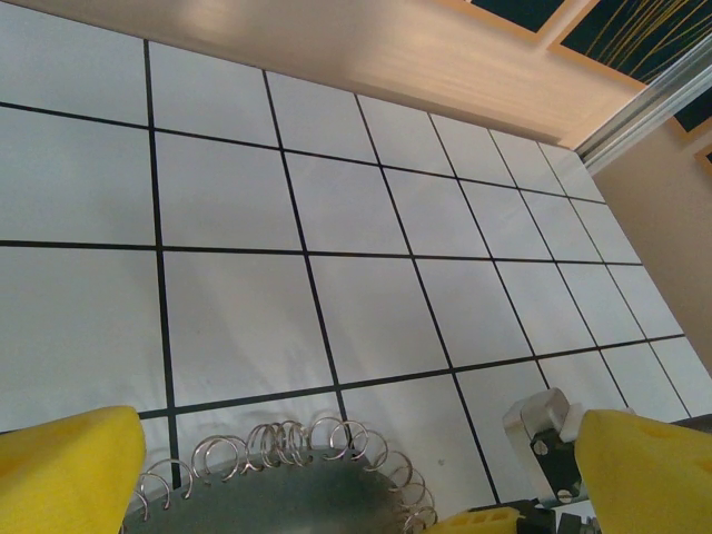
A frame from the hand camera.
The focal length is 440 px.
> Based on this wrist cam shot, is the ringed plate at pixel <256, 501> left of where the TCP is now? Answer in JSON.
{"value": true}
> Along the tool's up/down axis, how far is the ringed plate at pixel <256, 501> from the gripper's pointing line in cm? Answer in JSON. Count down as positive.
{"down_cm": 13.5}
> Tell me the distance from the viewpoint to the ringed plate at pixel <256, 501>. Give it in cm. Answer in JSON.
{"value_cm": 22.6}
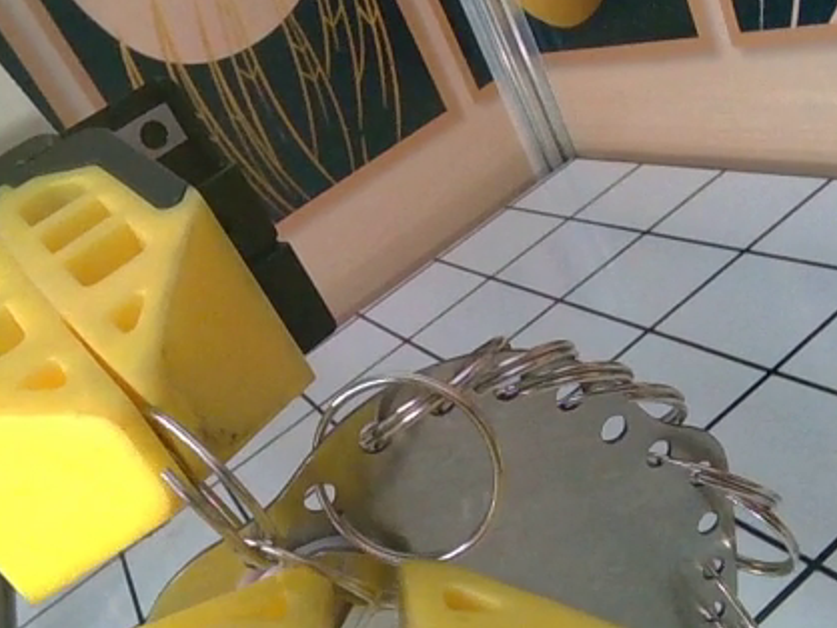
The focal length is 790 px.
> Based on this wrist cam shot, is the metal plate at pixel <591, 505> left of where the TCP is now? Answer in JSON.
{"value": false}
> Tell me the distance from the viewpoint to the metal plate at pixel <591, 505>. Give it in cm. Answer in JSON.
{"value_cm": 12.6}
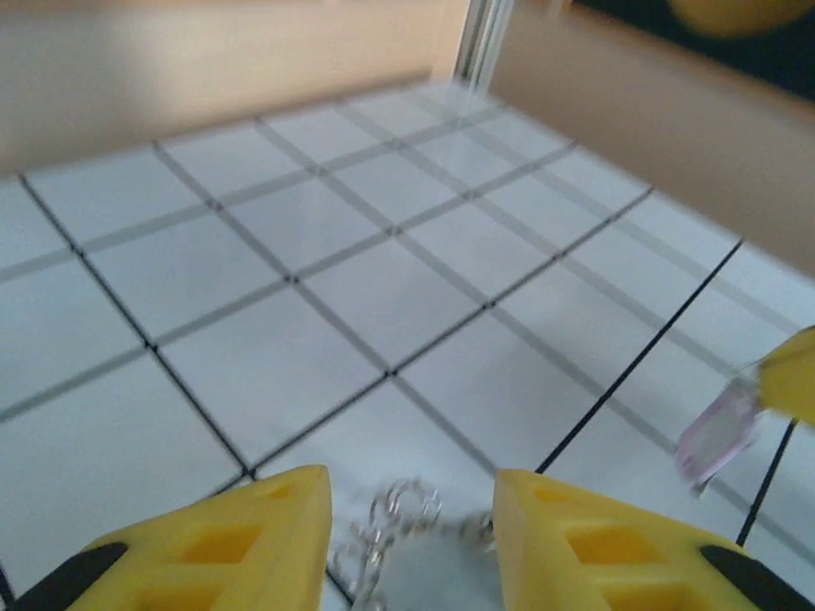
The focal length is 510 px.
> Based on this wrist cam shot, is the key left of where the TCP is now? Answer in JSON.
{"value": false}
> Tell me the distance from the viewpoint to the key. Give it in cm. Answer in JSON.
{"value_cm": 19.6}
